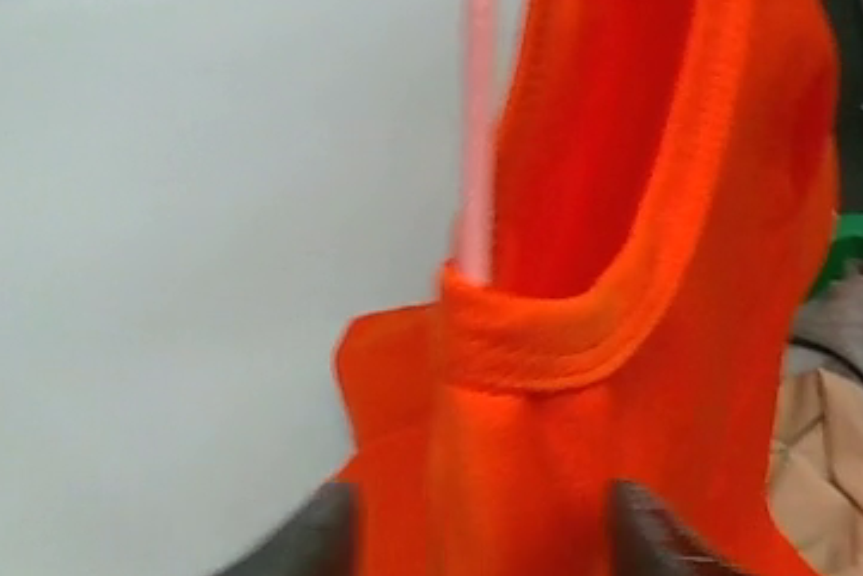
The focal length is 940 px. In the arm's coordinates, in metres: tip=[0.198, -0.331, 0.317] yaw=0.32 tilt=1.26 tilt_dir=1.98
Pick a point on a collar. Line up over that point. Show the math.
Collar: pixel (543, 352)
Going straight down, the gripper lands at: (479, 505)
Gap right in the image ≈ 0.015 m
Gap up in the image ≈ 0.018 m
Image right, in the arm's axes = (cos(yaw), sin(yaw)) = (cos(0.32), sin(0.32)) = (0.949, 0.315)
Image up, in the arm's axes = (-sin(yaw), cos(yaw)) = (-0.315, 0.949)
Move = gap right × image right + gap up × image up = 0.015 × (0.949, 0.315) + 0.018 × (-0.315, 0.949) = (0.009, 0.022) m
Target = tip + move = (0.198, -0.331) + (0.009, 0.022) = (0.207, -0.309) m
Distance to move = √(0.009² + 0.022²) = 0.024 m
Lined up before moving (within 0.02 m)? 0.024 ≥ 0.02, so no
